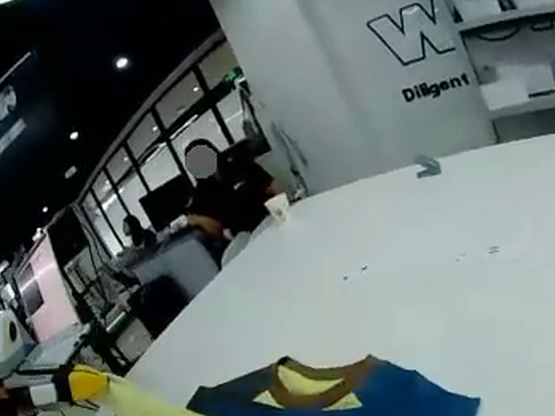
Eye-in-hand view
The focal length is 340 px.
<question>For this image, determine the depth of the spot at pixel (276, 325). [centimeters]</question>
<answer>The spot at pixel (276, 325) sits about 48.9 centimeters away.</answer>
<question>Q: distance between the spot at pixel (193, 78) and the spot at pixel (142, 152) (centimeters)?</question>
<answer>Looks like 155.5 centimeters.</answer>
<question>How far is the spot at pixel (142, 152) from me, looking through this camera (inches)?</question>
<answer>Close to 193.0 inches.</answer>
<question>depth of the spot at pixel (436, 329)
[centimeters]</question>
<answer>The spot at pixel (436, 329) sits about 30.6 centimeters away.</answer>
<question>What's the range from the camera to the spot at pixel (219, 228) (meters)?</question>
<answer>2.215 meters or so.</answer>
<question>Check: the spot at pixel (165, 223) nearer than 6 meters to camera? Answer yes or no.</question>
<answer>yes</answer>
